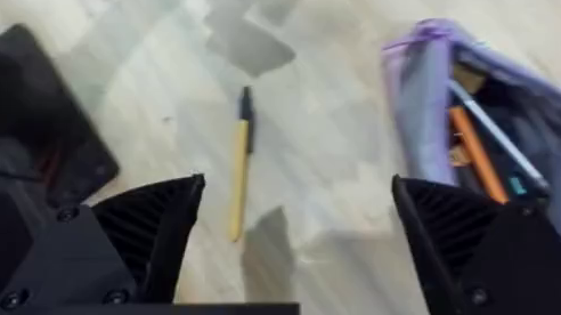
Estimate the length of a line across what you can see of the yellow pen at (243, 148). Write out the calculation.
Actual size ≈ 15.0 cm
Edge pixels: (236, 241), (248, 86)
Size in the image = √((248 − 236)² + (241 − 86)²) = 155 px
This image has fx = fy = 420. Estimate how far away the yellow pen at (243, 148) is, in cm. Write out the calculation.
Distance from the camera = focal length × actual size / size in the image = 420 × 15.0 / 155 = 40.6 cm
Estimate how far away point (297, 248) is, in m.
0.386
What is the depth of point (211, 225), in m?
0.399
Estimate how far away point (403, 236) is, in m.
0.375
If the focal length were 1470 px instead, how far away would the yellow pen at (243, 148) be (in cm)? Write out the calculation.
Distance from the camera = focal length × actual size / size in the image = 1470 × 15.0 / 155 = 142.3 cm
